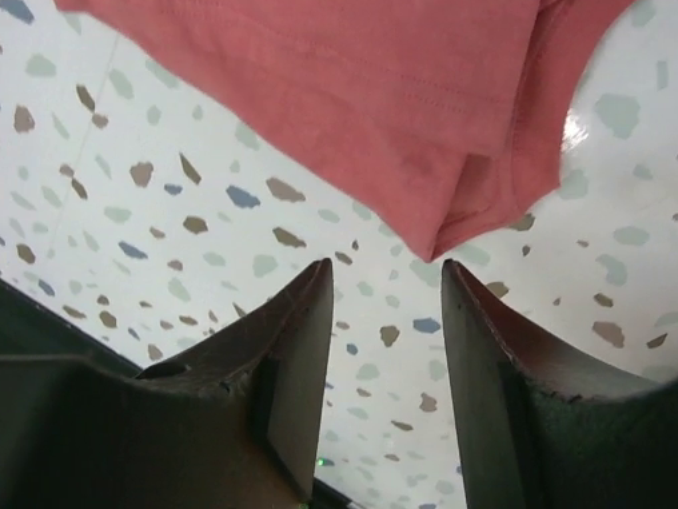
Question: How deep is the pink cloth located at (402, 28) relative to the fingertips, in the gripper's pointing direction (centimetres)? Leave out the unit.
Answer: 8.1

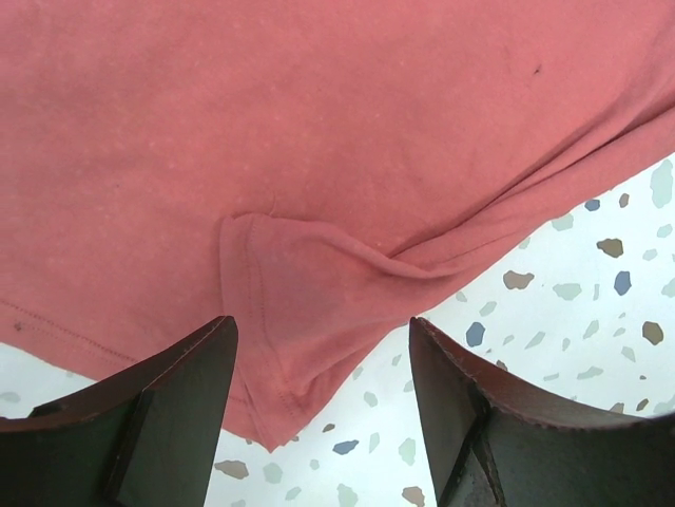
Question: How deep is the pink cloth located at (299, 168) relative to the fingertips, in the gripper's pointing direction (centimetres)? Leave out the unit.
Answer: 9.3

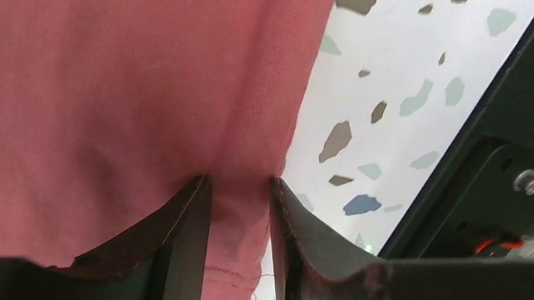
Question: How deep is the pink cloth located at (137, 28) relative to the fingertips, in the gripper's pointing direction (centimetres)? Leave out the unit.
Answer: 2.3

